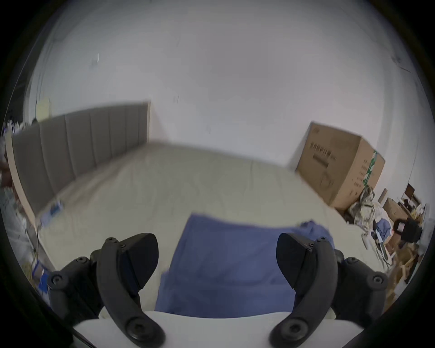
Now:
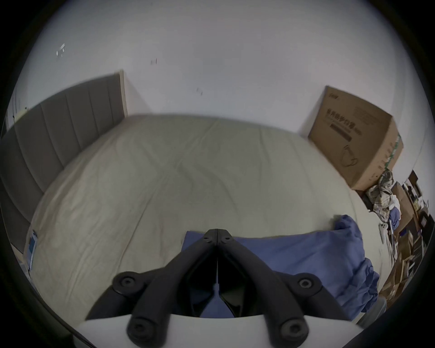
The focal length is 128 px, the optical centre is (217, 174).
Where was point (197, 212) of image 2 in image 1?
[199, 203]
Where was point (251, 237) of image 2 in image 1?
[231, 220]
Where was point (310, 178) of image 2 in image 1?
[285, 196]
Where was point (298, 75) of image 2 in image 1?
[286, 117]
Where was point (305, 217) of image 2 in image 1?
[274, 217]
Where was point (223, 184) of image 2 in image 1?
[217, 192]
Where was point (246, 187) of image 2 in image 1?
[232, 196]
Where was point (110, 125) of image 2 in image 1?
[136, 144]
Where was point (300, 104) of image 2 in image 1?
[288, 142]
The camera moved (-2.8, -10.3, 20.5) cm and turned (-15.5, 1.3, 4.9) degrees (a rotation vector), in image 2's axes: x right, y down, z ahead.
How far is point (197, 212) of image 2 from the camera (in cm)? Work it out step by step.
In image 1: (199, 203)
Lens distortion: small
Without the rotation = (199, 203) rotated by (15.5, -1.3, -4.9) degrees = (198, 169)
Disparity in y = 169 - 212 = -43 px
Pixels from centre = 169 - 174 = -5 px
Depth = (focal length · move down - pixels from centre · move ahead) / disparity = (128 · (-10.3) - (-5) · 20.5) / (-43) = (-1318.4 - (-102.5)) / (-43) = -1215.9 / (-43) = 28.3 cm
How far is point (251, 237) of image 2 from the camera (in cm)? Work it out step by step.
In image 1: (231, 220)
Lens distortion: too large to triangulate
Depth by eye ≈ 25.8 cm
